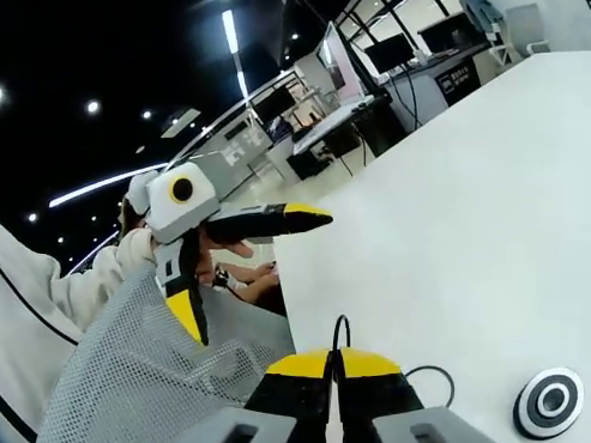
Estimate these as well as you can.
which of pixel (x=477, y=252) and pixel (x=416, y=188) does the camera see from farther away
Pixel (x=416, y=188)
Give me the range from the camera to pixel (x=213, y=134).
About 211.9 inches
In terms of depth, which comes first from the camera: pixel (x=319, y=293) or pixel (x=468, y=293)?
Pixel (x=468, y=293)
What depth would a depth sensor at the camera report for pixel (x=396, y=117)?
About 93.0 inches
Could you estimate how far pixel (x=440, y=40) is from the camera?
About 86.5 inches
